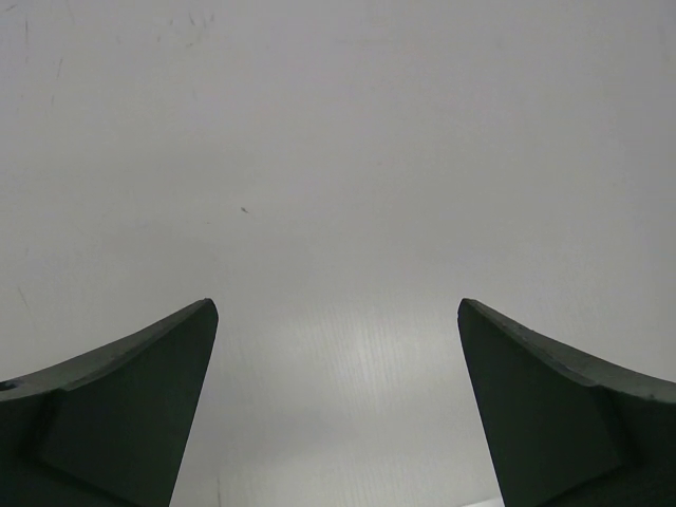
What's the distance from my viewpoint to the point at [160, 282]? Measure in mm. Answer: 344 mm
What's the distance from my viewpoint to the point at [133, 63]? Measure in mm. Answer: 391 mm
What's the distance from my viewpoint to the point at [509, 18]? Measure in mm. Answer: 462 mm
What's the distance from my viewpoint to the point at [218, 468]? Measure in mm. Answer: 318 mm
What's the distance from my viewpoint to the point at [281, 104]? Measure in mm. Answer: 399 mm
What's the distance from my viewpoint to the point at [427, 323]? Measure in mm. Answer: 364 mm
